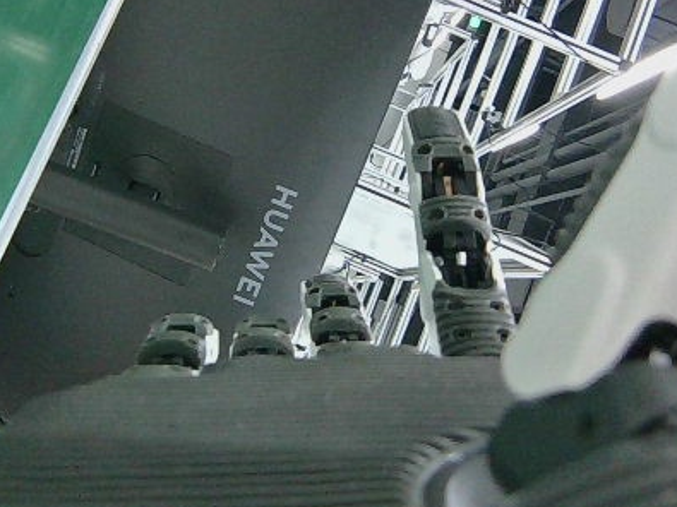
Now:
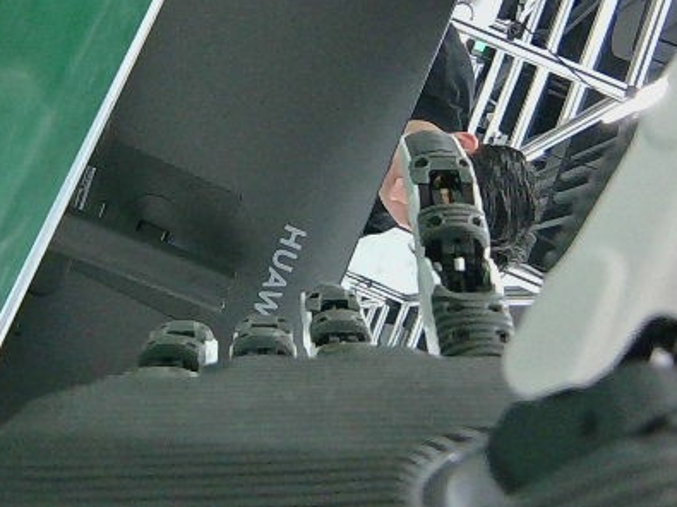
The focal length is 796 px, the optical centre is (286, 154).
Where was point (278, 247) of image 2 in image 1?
[270, 207]
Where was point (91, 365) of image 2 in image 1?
[83, 326]
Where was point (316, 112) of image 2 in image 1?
[307, 71]
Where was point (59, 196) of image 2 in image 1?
[44, 132]
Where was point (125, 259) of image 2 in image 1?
[116, 218]
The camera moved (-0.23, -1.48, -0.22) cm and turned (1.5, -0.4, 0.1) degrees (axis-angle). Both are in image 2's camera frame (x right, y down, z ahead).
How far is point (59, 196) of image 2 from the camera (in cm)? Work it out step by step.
Match in image 1: (44, 132)
Lens distortion: small
With the camera's turn undone = (44, 132) rotated by (-1.5, 0.4, -0.1) degrees = (50, 153)
Parallax in y = 153 - 196 = -43 px
Pixels from centre = 153 - 154 = -1 px
Depth = (focal length · move down - pixels from centre · move ahead) / parallax = (796 · (-1.48) - (-1) · (-0.22)) / (-43) = (-1178.08 - 0.22) / (-43) = -1178.3 / (-43) = 27.4 cm
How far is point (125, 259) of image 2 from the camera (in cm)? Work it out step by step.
Match in image 1: (116, 218)
Lens distortion: small
With the camera's turn undone = (116, 218) rotated by (-1.5, 0.4, -0.1) degrees = (122, 239)
Parallax in y = 239 - 259 = -20 px
Pixels from centre = 239 - 154 = 85 px
Depth = (focal length · move down - pixels from centre · move ahead) / parallax = (796 · (-1.48) - 85 · (-0.22)) / (-20) = (-1178.08 - (-18.7)) / (-20) = -1159.38 / (-20) = 58.0 cm
